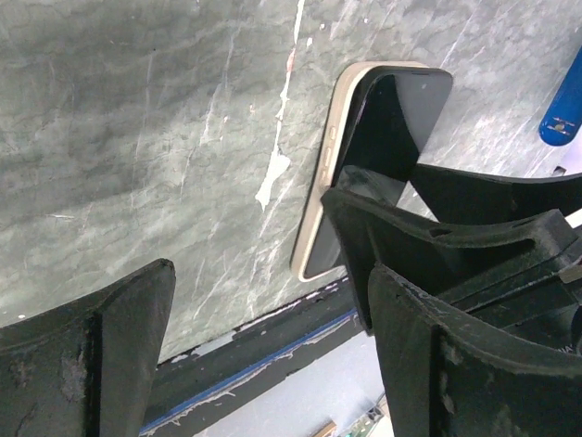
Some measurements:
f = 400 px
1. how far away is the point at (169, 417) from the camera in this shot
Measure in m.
0.288 m
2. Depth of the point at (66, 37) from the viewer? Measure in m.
0.122 m
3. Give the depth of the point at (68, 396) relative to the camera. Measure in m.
0.077 m
